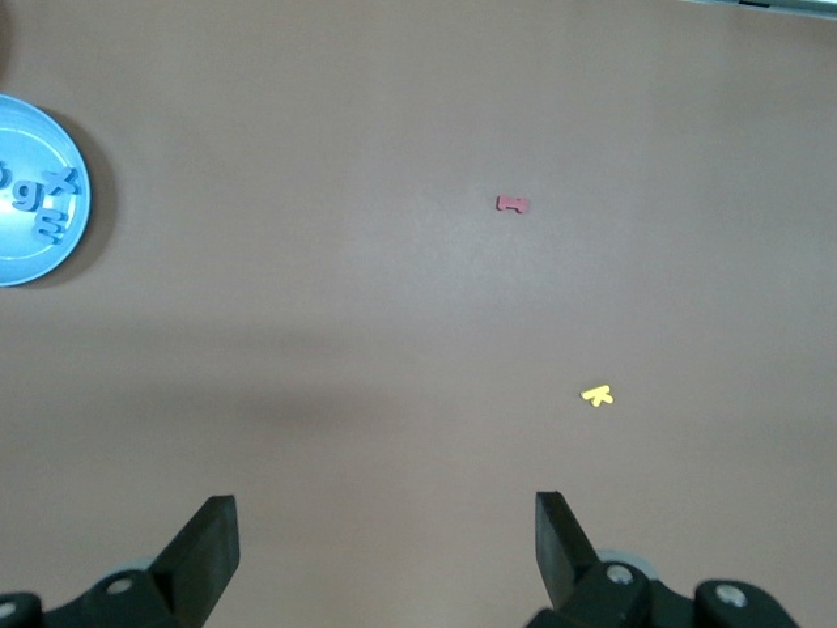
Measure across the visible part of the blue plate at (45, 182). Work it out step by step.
Real size ~ 16.4 cm
Opposite edges: (45, 114), (45, 272)
Size in pixels = 272 - 114 = 158 px
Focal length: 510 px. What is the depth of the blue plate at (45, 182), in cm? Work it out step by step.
Depth = focal length * real size / size in pixels = 510 * 16.4 / 158 = 52.9 cm
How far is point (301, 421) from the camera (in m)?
0.582
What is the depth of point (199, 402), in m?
0.573
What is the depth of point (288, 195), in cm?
56.2
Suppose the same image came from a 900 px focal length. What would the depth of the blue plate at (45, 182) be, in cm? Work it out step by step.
Depth = focal length * real size / size in pixels = 900 * 16.4 / 158 = 93.4 cm
